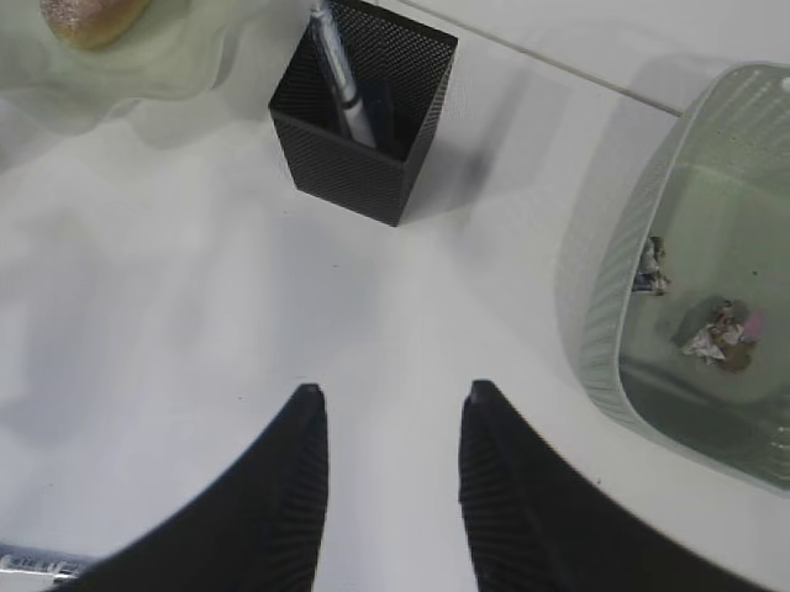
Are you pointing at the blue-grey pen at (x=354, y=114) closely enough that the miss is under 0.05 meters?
yes
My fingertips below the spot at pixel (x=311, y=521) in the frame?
No.
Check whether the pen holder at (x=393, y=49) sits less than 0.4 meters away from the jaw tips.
yes
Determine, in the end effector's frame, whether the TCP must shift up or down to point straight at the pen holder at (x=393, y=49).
Up.
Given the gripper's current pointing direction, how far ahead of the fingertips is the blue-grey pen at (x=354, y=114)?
Approx. 23.2 centimeters.
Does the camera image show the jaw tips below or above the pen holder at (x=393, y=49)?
Below.
